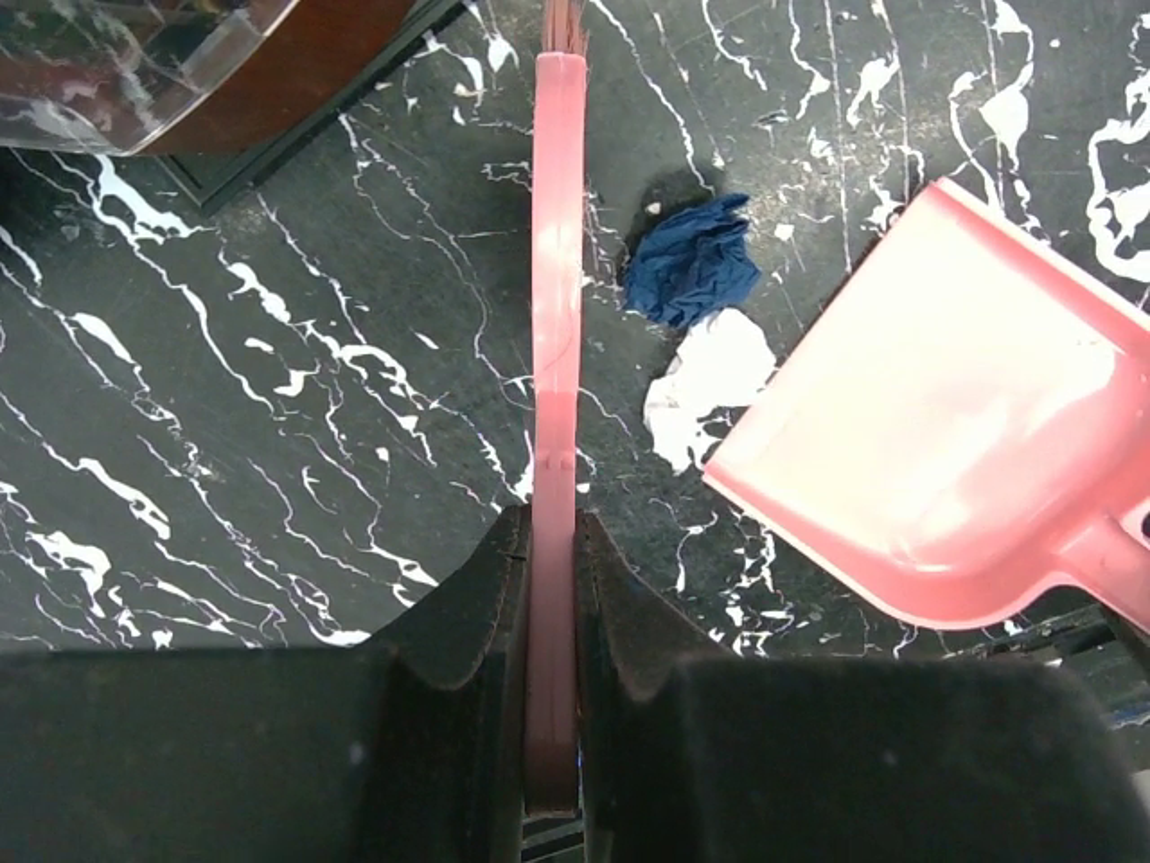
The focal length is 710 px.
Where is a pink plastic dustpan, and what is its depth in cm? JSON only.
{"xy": [947, 441], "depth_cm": 27.9}
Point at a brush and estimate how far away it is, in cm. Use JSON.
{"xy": [561, 67], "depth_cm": 14.3}
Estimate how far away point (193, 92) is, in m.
0.160
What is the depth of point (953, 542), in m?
0.293
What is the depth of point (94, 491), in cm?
32.6
